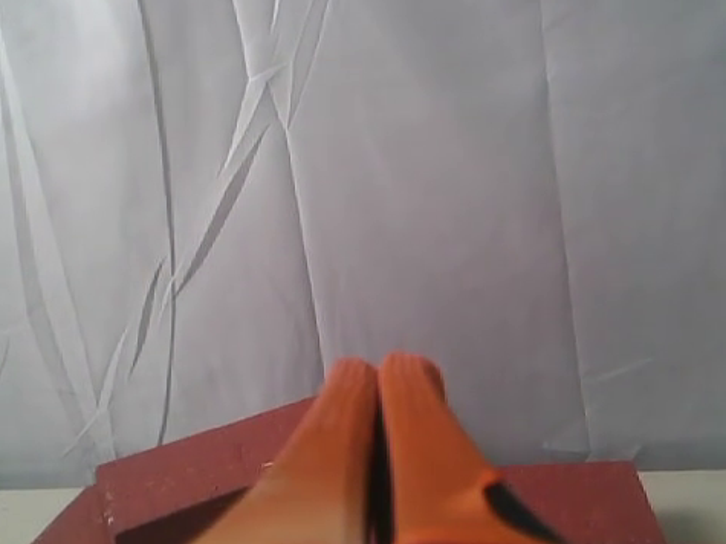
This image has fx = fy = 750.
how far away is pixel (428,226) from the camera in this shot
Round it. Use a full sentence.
Pixel (428,226) has a depth from the camera of 68cm.

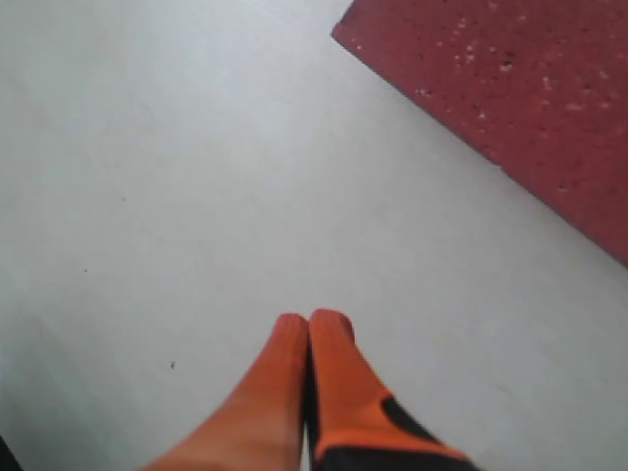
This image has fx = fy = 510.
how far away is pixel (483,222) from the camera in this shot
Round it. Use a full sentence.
Pixel (483,222) has a depth from the camera of 23cm.

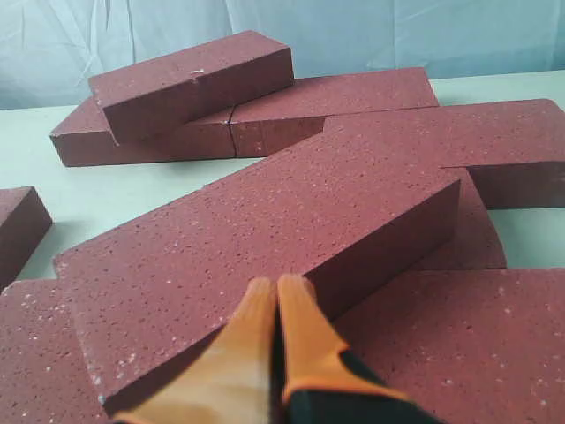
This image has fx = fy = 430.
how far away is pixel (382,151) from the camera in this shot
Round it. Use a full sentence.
Pixel (382,151) has a depth from the camera of 32cm.

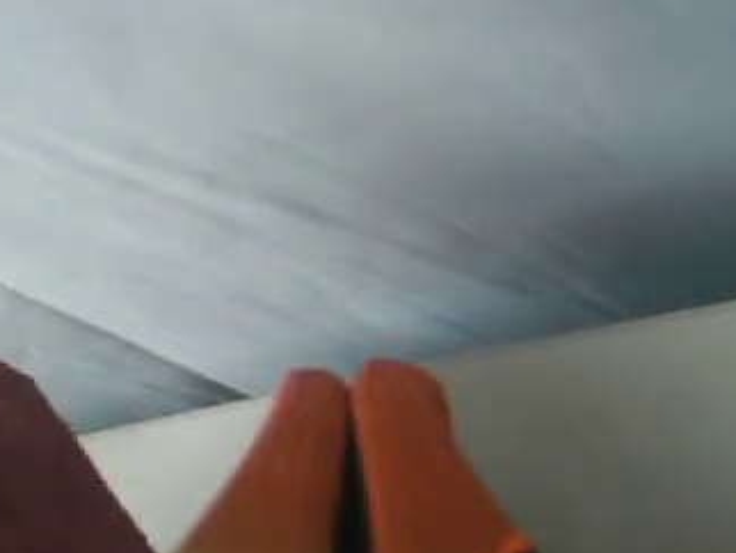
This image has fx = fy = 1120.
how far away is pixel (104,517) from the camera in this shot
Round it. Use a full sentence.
Pixel (104,517) has a depth from the camera of 18cm.

